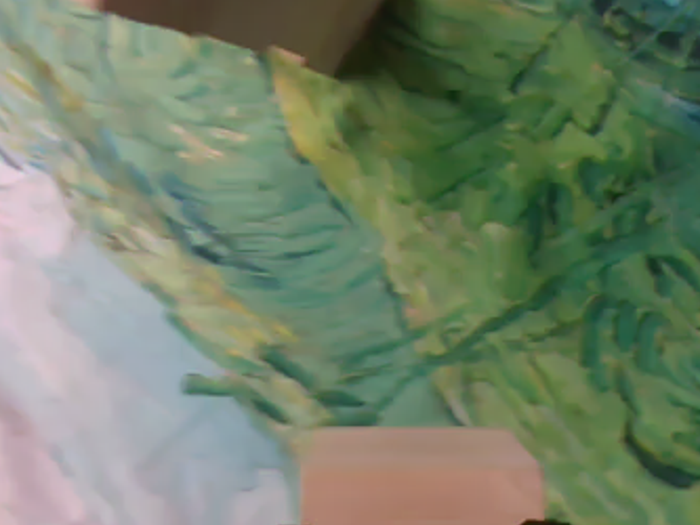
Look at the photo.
<question>Find the distance between the spot at (324,173) and the camera. A rough figure will do. Tell me briefly.</question>
<answer>The spot at (324,173) sits about 441 millimeters away.</answer>
<question>The spot at (476,51): more than 200 millimeters from the lens or not? Yes or no?</question>
<answer>yes</answer>
<question>How far away does the spot at (265,263) sit from the point where this was shot? A rough figure will do. Tell me briefly.</question>
<answer>The camera is 453 millimeters from the spot at (265,263).</answer>
<question>I need the actual distance from the spot at (358,309) to the spot at (133,355), not the on-screen one. A rough figure will do. Tell me briefly.</question>
<answer>Roughly 115 millimeters in a straight line.</answer>
<question>What distance is the spot at (133,355) from the camera at? A rough figure will do. Tell me briefly.</question>
<answer>About 474 millimeters from the camera.</answer>
<question>How far is the spot at (427,406) from me, looking through this camera? A rough figure will do. Tell me briefly.</question>
<answer>It's about 444 millimeters away.</answer>
<question>Tell me how far it is between the spot at (265,263) and the spot at (633,261). A rough figure will do. Tell me briefly.</question>
<answer>approx 170 millimeters</answer>
